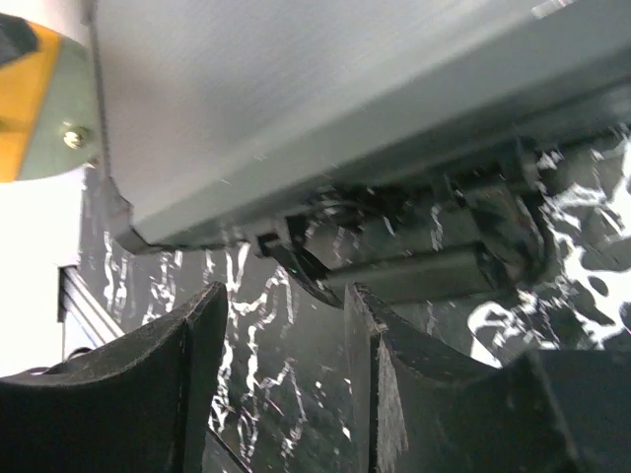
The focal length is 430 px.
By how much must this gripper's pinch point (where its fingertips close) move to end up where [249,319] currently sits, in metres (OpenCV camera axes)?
(-0.050, 0.059, 0.249)

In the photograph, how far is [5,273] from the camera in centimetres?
58.6

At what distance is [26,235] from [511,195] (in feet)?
2.101

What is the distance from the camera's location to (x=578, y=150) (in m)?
0.203

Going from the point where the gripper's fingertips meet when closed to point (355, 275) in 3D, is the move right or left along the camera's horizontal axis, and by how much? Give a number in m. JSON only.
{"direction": "right", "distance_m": 0.035}

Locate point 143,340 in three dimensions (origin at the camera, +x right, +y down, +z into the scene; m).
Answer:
(-0.037, 0.022, 0.090)

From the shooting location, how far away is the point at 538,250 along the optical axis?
0.185 metres

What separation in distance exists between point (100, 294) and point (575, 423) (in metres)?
0.755

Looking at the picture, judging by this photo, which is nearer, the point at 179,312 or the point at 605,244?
the point at 179,312

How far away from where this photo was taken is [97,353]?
0.268 ft

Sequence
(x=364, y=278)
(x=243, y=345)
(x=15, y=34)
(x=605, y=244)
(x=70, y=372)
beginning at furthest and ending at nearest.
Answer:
1. (x=243, y=345)
2. (x=364, y=278)
3. (x=605, y=244)
4. (x=15, y=34)
5. (x=70, y=372)

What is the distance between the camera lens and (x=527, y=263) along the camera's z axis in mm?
184

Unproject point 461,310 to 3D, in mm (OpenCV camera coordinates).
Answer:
(80, 41, 236)

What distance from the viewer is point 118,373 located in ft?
0.221

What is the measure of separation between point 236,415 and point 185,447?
0.338 metres

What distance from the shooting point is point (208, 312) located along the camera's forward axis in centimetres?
12.0

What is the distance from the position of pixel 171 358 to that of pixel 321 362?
0.253 m

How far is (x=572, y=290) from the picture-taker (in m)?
0.202

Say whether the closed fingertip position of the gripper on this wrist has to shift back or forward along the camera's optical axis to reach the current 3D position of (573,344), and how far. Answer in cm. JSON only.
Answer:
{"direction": "forward", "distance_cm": 5.1}

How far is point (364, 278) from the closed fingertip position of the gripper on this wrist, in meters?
0.108

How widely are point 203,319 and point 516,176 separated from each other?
0.138 m

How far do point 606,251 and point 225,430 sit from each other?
369mm

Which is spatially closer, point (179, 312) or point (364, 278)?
point (179, 312)

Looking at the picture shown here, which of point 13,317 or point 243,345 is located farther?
point 13,317

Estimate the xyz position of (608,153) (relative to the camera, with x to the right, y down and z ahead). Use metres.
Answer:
(0.133, -0.038, 0.195)

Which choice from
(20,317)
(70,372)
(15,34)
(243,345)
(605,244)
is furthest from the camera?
(20,317)

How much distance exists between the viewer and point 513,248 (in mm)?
184
